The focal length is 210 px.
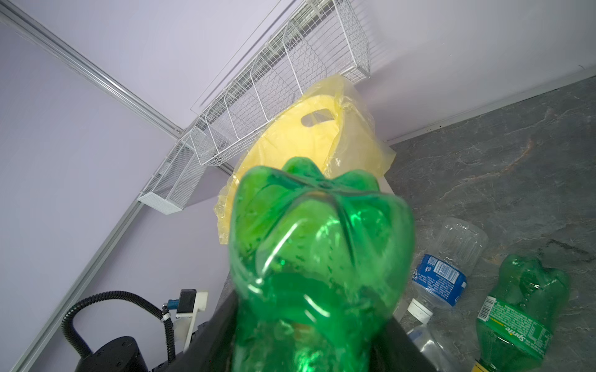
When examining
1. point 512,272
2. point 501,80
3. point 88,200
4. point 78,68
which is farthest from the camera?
point 78,68

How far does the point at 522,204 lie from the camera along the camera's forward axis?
1.132 ft

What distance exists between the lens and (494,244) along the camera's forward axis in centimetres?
34.3

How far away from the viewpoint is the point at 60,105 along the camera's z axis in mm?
617

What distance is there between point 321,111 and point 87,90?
0.79 metres

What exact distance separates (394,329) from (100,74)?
99.0 centimetres

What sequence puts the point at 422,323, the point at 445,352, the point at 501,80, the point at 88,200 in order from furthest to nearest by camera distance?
the point at 88,200 → the point at 501,80 → the point at 422,323 → the point at 445,352

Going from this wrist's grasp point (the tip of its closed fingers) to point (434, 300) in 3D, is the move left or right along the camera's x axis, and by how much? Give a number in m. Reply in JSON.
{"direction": "right", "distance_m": 0.202}

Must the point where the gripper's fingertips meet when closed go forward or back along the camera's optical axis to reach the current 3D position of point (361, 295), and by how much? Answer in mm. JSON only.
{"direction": "back", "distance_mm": 28}

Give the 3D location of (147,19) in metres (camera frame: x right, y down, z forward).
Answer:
(-0.384, -0.370, 0.518)

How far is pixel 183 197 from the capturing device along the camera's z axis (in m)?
0.66

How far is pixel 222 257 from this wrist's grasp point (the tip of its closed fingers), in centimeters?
88.0

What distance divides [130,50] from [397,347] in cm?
84.1

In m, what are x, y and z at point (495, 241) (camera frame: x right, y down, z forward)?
(0.318, 0.097, 0.343)

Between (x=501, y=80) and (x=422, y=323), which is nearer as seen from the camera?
(x=422, y=323)

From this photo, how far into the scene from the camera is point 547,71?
1.363 ft

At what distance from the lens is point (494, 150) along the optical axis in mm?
414

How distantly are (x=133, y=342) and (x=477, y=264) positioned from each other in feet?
1.76

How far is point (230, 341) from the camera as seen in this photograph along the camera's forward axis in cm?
7.8

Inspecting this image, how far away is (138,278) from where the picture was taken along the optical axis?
2.161 feet

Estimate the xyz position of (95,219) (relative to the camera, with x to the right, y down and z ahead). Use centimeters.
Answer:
(-61.0, 11.3, 61.8)

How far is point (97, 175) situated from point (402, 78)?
35.72 inches

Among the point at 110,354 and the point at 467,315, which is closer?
the point at 110,354

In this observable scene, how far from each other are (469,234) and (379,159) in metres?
0.20

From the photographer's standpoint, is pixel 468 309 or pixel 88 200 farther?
pixel 88 200

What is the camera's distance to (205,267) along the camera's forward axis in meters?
0.81

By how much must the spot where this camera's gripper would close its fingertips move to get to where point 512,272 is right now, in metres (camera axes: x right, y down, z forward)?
(0.278, 0.065, 0.180)
